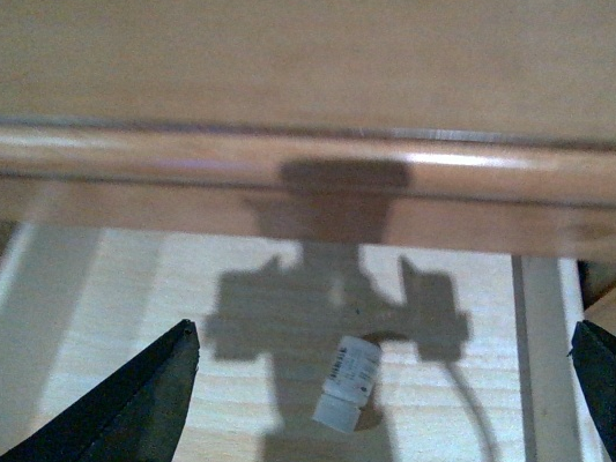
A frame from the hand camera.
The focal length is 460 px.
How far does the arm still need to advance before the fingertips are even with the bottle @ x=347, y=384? about 139 millimeters
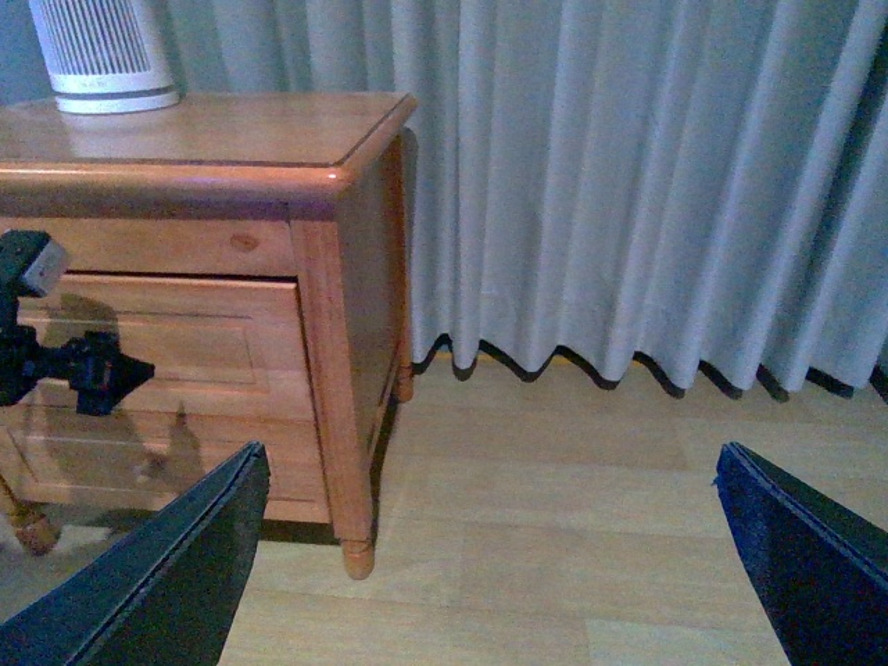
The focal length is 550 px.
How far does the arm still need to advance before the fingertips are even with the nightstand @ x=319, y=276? about 350 millimeters
